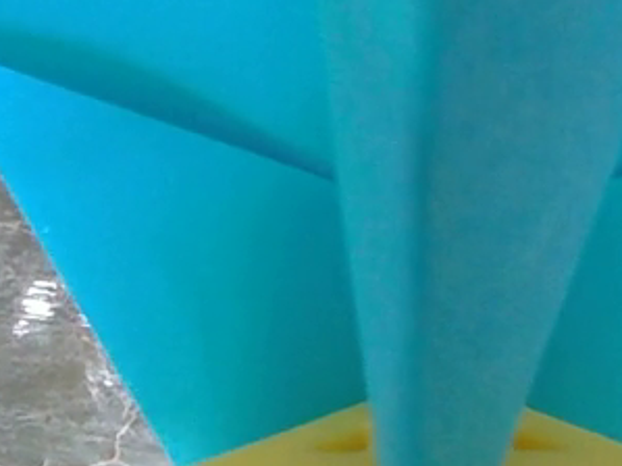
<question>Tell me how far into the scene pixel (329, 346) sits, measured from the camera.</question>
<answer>Close to 8 cm.</answer>
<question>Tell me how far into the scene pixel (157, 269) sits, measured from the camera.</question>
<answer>Close to 8 cm.</answer>
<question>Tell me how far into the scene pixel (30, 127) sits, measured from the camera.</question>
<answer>Close to 7 cm.</answer>
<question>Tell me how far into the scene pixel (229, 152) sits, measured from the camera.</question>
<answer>Close to 7 cm.</answer>
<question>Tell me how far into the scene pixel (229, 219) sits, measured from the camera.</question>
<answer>Close to 8 cm.</answer>
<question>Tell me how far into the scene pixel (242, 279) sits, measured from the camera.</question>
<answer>Close to 8 cm.</answer>
